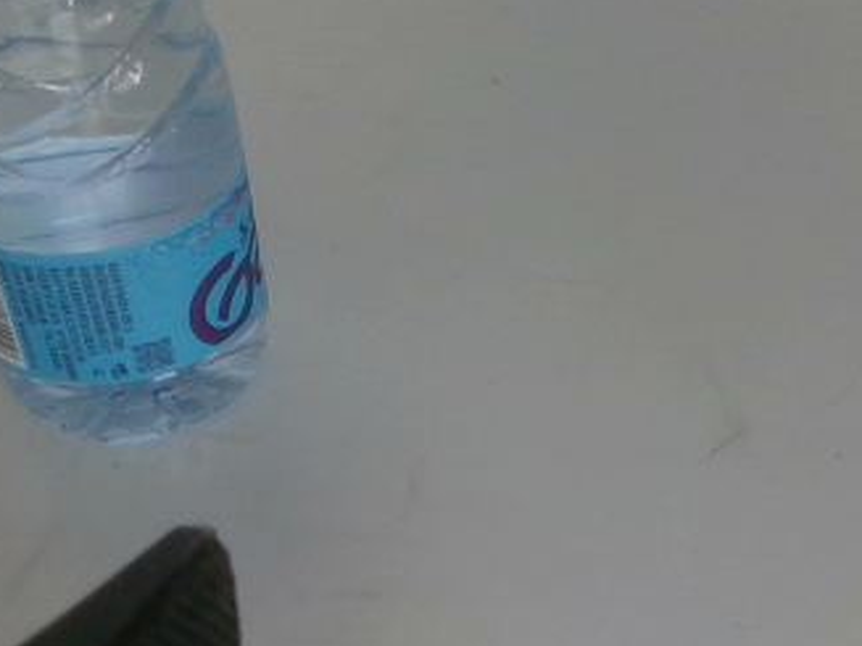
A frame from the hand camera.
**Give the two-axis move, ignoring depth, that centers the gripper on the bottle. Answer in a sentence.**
In the plane at right angles to the fingers, the tool must move to align with the bottle by 0.094 meters left and 0.030 meters up.

